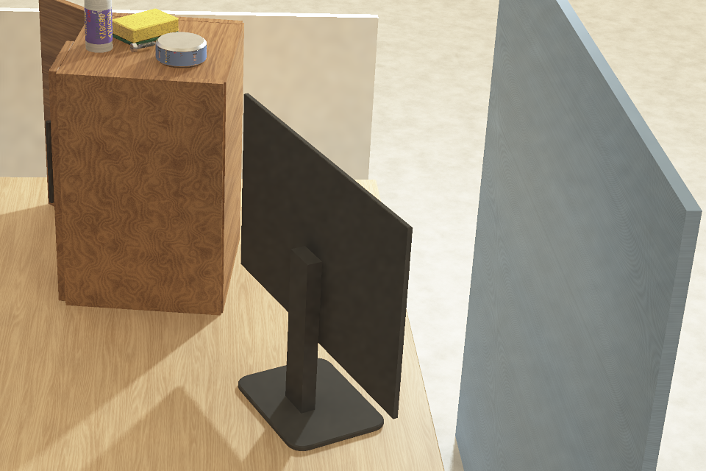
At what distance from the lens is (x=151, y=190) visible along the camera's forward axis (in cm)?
258.0

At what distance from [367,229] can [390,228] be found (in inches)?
2.64

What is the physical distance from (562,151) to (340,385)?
1.757ft

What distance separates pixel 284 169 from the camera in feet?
7.738

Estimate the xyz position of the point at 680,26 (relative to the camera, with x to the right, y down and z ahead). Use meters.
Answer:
(1.326, -0.846, 6.153)

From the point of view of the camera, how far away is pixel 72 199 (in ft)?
8.507

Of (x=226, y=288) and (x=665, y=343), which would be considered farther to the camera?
(x=226, y=288)

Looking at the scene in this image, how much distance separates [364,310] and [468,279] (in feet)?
6.645

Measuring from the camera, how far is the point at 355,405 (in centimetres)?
244.4

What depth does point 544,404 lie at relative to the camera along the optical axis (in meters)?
2.650

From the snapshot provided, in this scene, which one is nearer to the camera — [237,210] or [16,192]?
[237,210]

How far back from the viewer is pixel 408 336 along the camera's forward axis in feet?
8.722

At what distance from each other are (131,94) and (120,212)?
220mm

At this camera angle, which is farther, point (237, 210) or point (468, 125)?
point (468, 125)

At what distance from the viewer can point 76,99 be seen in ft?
8.224

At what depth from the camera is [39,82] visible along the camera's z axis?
326.2 cm

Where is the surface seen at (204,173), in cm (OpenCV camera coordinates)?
(-24.9, -10.5, 256.0)
